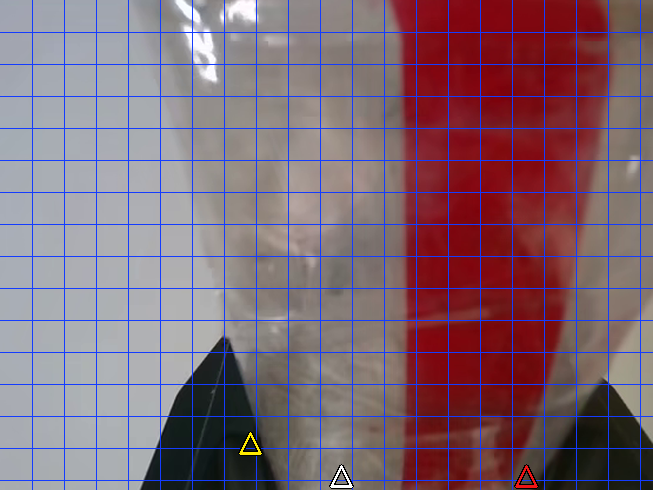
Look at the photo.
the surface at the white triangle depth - 67 mm
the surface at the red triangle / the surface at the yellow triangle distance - 41 mm
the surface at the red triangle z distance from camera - 67 mm
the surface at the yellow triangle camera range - 64 mm
